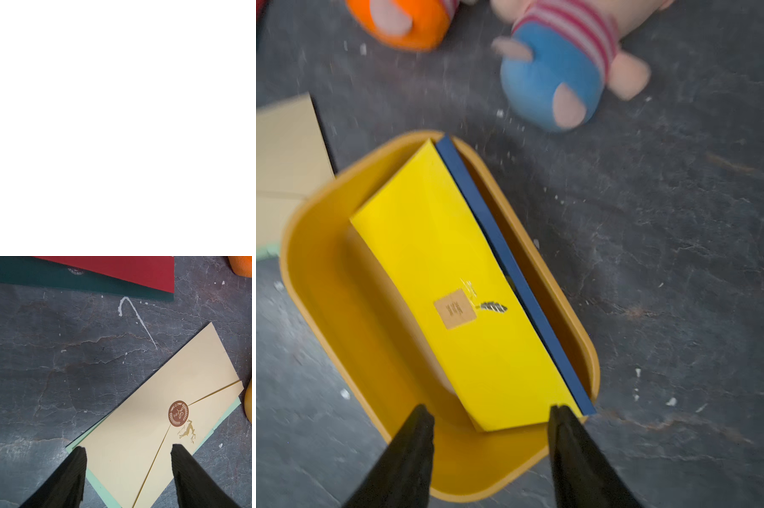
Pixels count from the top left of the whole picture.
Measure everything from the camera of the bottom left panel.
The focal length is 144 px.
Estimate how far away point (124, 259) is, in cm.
15.1
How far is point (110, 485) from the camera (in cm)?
15.3
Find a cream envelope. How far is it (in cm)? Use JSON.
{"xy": [157, 411], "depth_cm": 17.1}
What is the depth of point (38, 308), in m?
0.130
